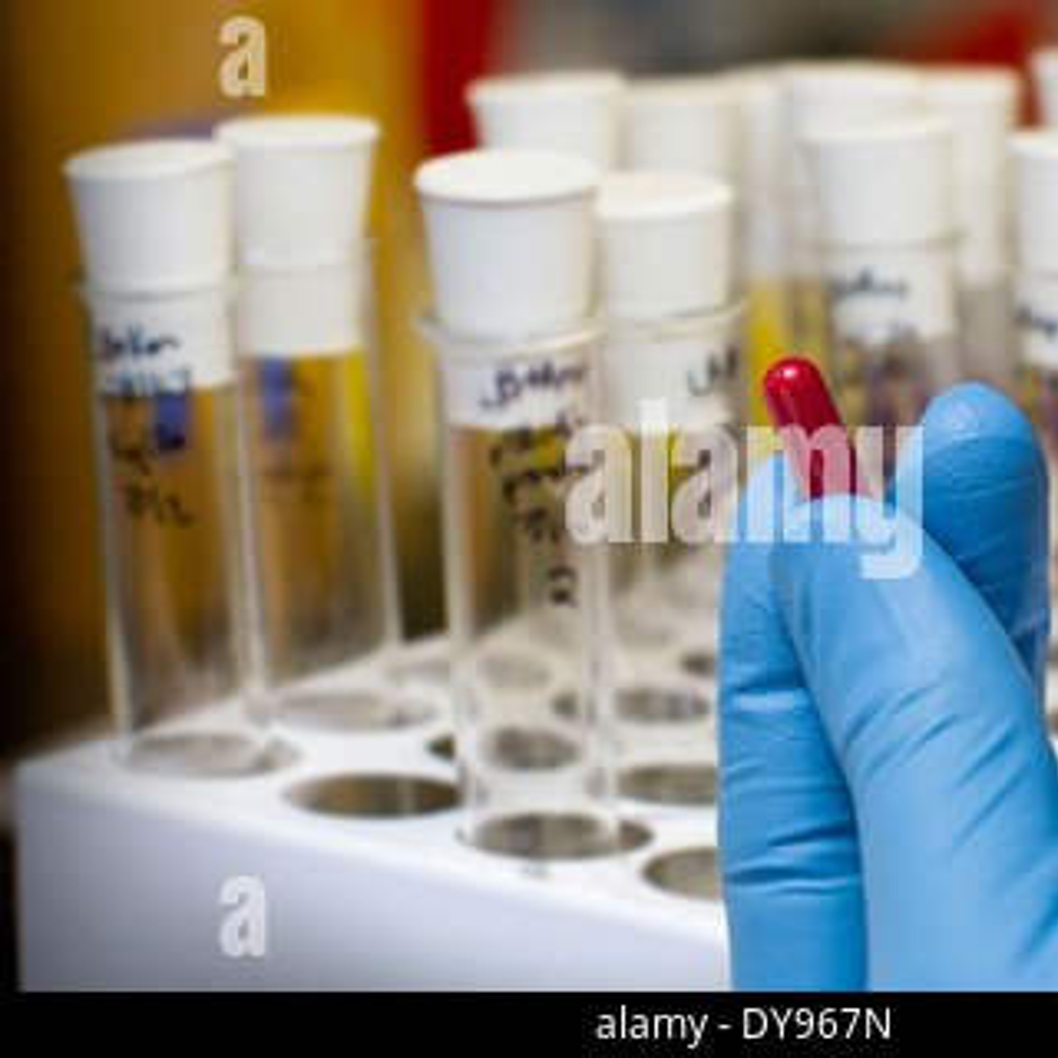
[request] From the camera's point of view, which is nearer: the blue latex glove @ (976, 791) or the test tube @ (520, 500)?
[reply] The blue latex glove.
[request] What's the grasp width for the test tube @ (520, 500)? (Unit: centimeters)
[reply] 1.8 centimeters.
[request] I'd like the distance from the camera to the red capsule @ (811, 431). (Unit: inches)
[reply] 15.7 inches.
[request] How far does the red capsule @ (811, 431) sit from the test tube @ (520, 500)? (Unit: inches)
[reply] 4.5 inches.
